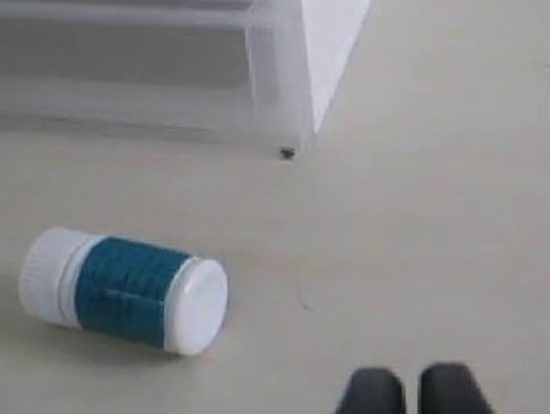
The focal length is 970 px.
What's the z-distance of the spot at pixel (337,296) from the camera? around 40.1 centimeters
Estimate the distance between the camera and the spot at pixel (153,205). around 46.6 centimeters
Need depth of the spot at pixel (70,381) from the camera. around 38.3 centimeters
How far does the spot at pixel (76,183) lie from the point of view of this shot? around 48.7 centimeters
